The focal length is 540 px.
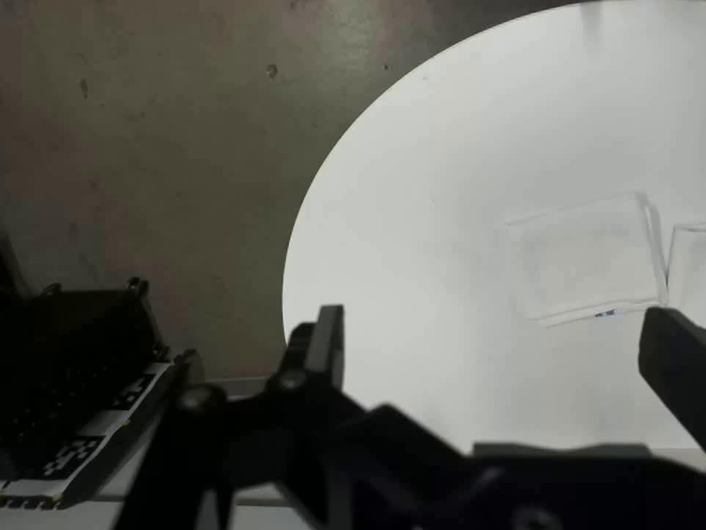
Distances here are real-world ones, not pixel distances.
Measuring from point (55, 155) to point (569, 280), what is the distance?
201.5 centimetres

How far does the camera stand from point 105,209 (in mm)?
2116

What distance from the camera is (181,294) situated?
214.9cm

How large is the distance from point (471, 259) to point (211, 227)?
1430 millimetres

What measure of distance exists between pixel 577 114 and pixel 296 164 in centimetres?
126.3

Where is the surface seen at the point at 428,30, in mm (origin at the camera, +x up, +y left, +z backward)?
(671, -217, -1536)

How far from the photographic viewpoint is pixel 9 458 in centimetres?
146.3

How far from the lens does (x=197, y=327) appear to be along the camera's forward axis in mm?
2187

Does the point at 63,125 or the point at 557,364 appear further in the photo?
the point at 63,125

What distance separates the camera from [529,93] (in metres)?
0.654

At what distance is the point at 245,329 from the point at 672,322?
2056mm

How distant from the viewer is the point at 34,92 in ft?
6.642

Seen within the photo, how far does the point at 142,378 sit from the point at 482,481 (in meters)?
2.102

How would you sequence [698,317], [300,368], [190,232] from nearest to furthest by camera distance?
[300,368]
[698,317]
[190,232]

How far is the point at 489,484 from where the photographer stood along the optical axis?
0.078 metres

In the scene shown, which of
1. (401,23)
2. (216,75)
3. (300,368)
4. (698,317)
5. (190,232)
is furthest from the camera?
(190,232)

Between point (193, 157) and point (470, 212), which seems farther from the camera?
point (193, 157)

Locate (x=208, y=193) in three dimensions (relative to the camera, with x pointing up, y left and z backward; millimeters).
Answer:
(252, 510, -1956)

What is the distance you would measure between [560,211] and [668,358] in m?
0.588

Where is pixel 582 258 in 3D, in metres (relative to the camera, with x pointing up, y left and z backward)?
(0.008, -0.307, -0.702)

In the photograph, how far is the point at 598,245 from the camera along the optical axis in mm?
688

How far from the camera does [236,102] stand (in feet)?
5.894

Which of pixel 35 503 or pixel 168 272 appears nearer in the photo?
pixel 35 503
